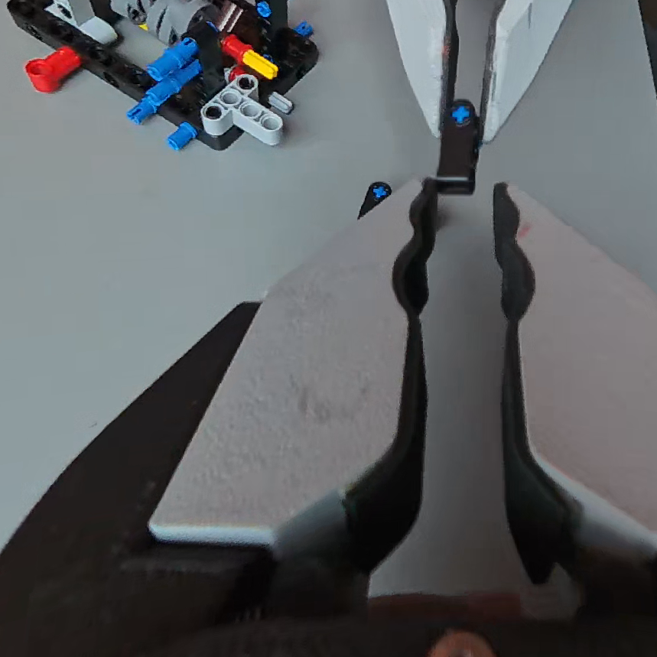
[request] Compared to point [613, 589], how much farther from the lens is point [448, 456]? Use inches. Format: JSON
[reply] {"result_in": 4.8}
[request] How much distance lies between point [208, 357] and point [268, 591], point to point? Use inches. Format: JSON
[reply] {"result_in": 1.3}
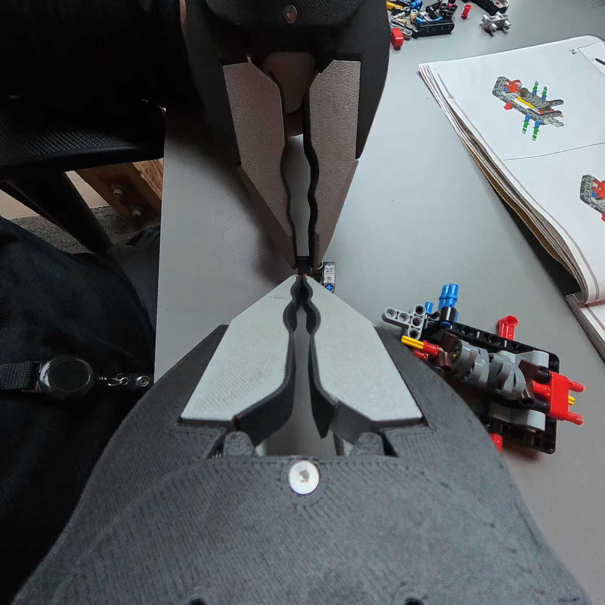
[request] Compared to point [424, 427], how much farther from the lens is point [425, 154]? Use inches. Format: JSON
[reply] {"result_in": 6.1}
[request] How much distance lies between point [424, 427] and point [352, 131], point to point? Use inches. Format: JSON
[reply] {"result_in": 5.3}
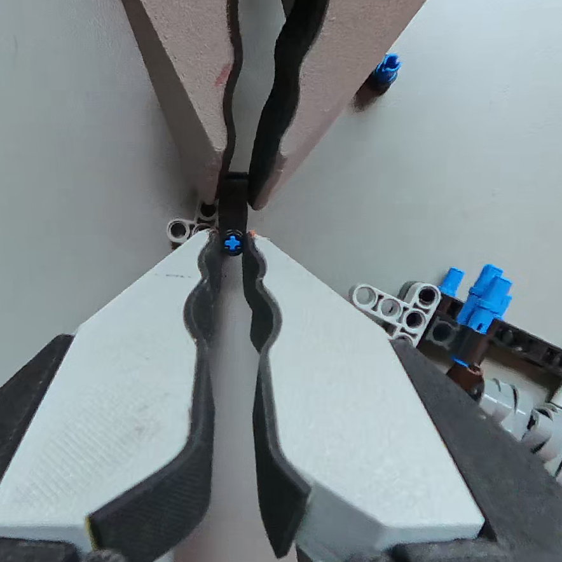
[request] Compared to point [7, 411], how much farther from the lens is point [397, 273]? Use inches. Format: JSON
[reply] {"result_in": 3.7}
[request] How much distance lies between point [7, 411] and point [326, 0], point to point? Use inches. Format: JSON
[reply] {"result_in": 3.8}
